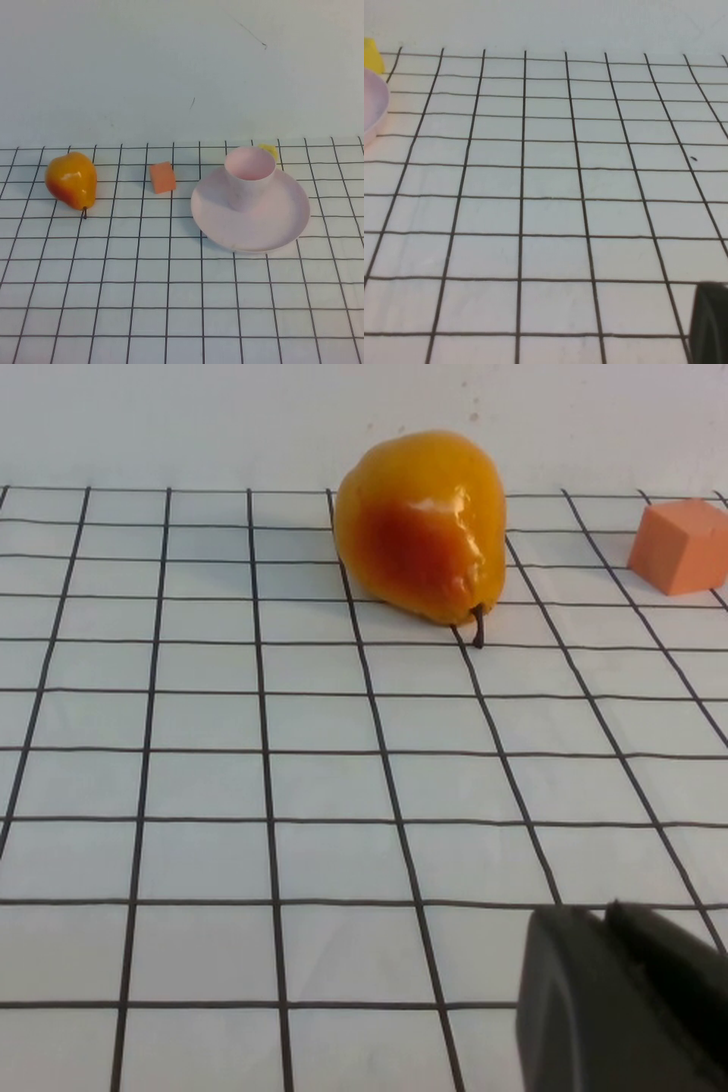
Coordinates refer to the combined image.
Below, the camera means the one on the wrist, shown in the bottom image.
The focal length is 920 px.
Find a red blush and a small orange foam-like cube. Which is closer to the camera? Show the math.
Red blush: pixel (422, 524), depth ~ 42.6 cm
Small orange foam-like cube: pixel (679, 545), depth ~ 47.9 cm
Comparison: 42.6 < 47.9
Closer to the camera: red blush
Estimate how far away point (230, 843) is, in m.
0.344
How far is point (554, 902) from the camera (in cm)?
32.7
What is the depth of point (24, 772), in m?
0.370
